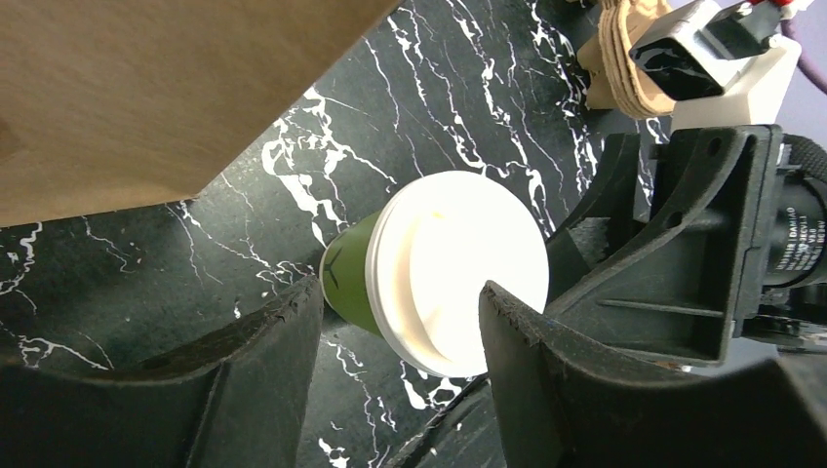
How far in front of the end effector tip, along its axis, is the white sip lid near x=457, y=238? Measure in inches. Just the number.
1.0
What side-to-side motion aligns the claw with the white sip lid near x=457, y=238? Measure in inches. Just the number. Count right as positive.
+0.9
